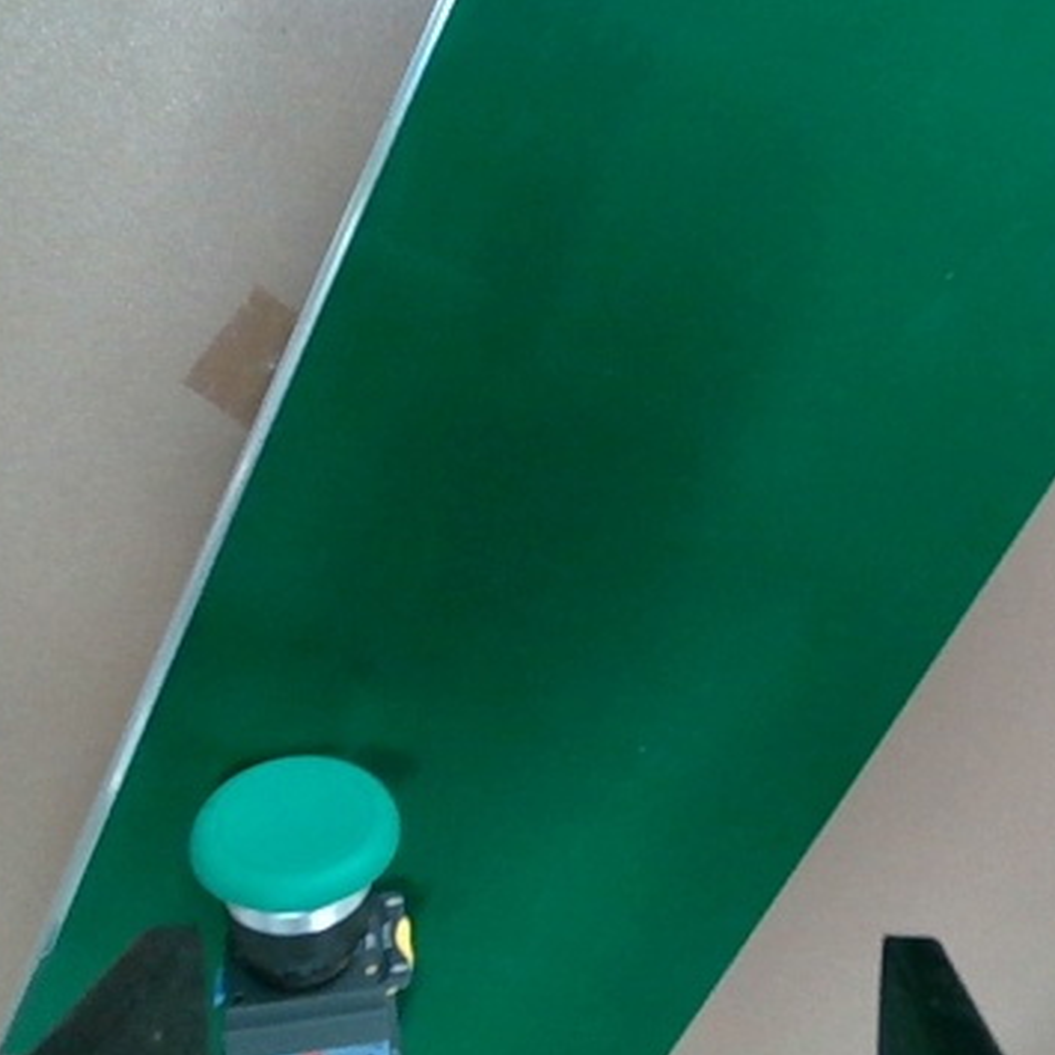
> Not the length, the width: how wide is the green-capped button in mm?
38
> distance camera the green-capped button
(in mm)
215
